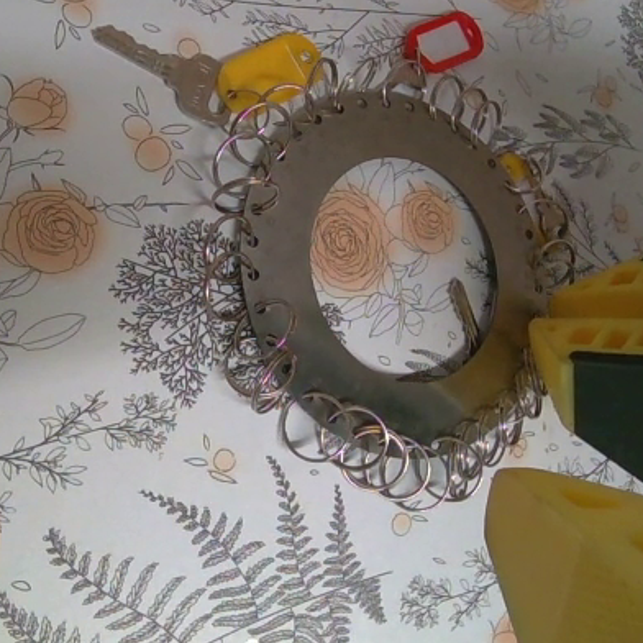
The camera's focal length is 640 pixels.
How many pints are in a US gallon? 8 pints
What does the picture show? A flat metal ring with many small split rings around its edge lies on a floral-patterned surface, with key tags and a key attached and yellow gripper fingers at the right.
Is the red tag at (442, 41) beyond where the jaws end up after a 10 cm advance along their pointing direction? (Y/N) Y.
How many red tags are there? One
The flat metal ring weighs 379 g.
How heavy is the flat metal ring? 379 g
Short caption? Metal key ring organizer on floral surface
